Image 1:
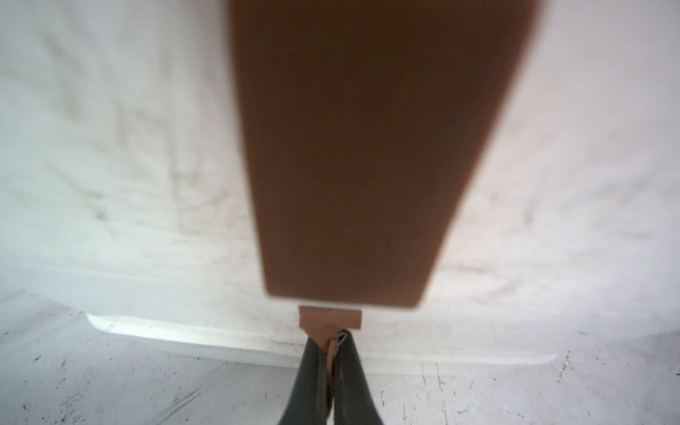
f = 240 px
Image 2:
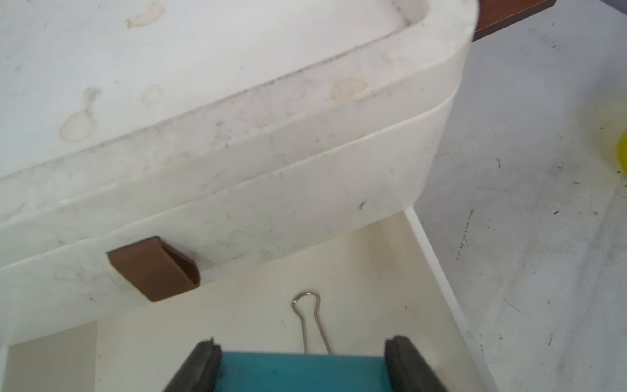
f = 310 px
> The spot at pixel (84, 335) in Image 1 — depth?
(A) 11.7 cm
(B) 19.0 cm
(B) 19.0 cm
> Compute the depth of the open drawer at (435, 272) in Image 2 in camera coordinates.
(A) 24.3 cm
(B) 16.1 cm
(B) 16.1 cm
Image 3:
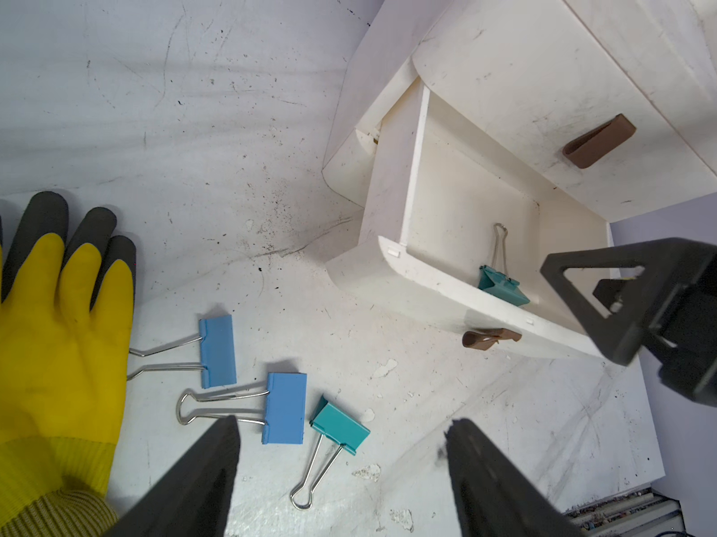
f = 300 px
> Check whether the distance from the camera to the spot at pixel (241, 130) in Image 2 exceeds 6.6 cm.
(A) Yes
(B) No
(A) Yes
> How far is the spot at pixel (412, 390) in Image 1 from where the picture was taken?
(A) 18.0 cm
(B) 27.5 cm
(A) 18.0 cm
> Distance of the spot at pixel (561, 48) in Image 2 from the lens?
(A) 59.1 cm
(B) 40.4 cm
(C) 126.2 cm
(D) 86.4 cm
(B) 40.4 cm
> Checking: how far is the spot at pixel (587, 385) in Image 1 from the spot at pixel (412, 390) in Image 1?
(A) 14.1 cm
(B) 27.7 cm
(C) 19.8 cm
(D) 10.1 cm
(A) 14.1 cm
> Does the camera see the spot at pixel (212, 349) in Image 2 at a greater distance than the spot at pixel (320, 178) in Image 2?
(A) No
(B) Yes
(A) No
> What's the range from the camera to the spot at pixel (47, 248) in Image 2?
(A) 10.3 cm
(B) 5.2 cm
(A) 10.3 cm
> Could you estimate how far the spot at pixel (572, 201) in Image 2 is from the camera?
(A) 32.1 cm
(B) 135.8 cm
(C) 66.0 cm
(A) 32.1 cm
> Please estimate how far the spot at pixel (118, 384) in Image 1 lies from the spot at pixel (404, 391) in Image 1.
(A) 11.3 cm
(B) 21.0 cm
(B) 21.0 cm
